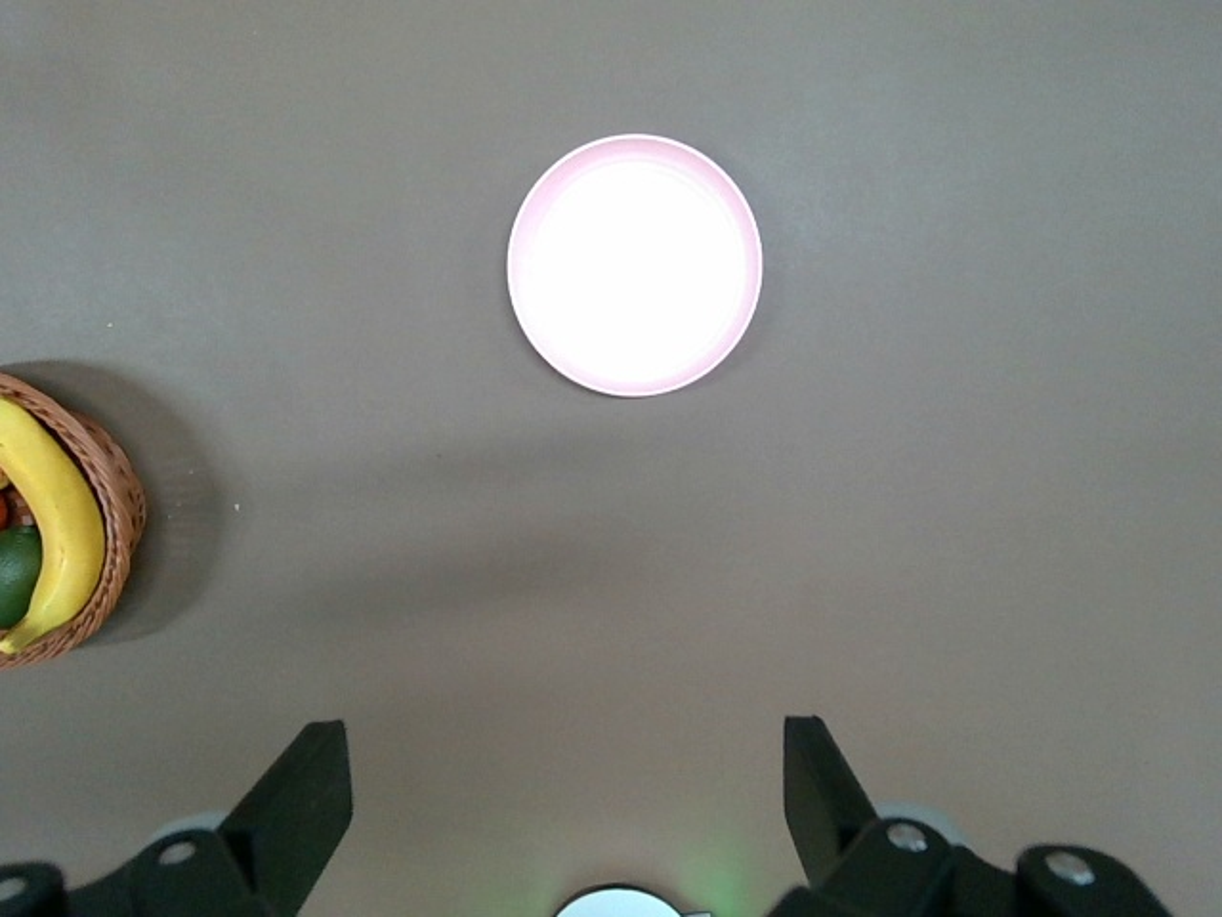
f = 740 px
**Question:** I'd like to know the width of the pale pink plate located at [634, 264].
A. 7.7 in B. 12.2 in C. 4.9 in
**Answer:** A. 7.7 in

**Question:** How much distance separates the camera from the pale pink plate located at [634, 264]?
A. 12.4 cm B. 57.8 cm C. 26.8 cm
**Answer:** B. 57.8 cm

